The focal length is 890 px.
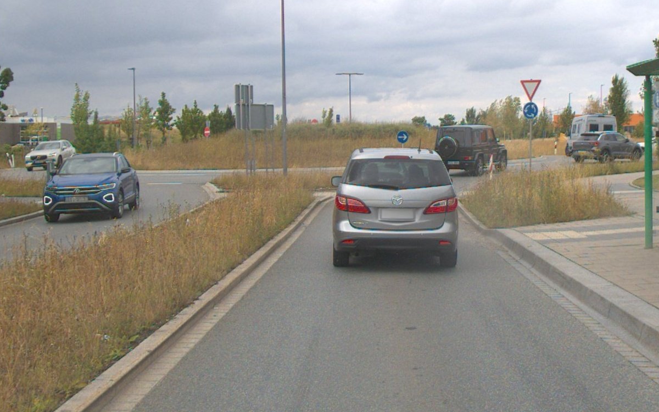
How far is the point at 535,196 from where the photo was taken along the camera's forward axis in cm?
1944

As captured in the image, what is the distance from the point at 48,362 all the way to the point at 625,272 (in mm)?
6372

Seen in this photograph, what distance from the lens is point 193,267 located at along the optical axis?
371 inches

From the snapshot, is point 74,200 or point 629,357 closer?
point 629,357

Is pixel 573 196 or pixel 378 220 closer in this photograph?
pixel 378 220

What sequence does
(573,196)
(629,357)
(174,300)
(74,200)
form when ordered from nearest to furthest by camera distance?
(629,357) → (174,300) → (573,196) → (74,200)

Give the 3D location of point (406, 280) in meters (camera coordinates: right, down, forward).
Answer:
(0.95, 0.88, 10.96)

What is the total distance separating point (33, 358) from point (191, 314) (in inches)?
84.6

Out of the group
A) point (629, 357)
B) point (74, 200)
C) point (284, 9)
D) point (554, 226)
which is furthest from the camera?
point (284, 9)

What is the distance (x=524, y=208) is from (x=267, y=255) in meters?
6.40

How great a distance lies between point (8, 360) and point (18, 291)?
3334mm

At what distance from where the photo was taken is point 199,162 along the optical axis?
44285 mm

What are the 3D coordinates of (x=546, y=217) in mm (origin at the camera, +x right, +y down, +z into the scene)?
(4277, 226, 17293)

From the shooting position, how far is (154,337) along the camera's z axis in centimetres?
714

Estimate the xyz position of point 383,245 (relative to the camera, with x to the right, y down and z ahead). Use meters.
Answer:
(0.71, 0.49, 11.63)

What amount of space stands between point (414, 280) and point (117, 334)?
507cm

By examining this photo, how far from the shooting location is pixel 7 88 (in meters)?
37.1

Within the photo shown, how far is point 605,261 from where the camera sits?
10.9 meters

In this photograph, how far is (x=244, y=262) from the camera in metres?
12.0

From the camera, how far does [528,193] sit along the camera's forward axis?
57.0 ft

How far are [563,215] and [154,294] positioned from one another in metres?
11.2

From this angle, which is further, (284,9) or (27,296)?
(284,9)

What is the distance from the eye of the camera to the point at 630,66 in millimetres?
11990
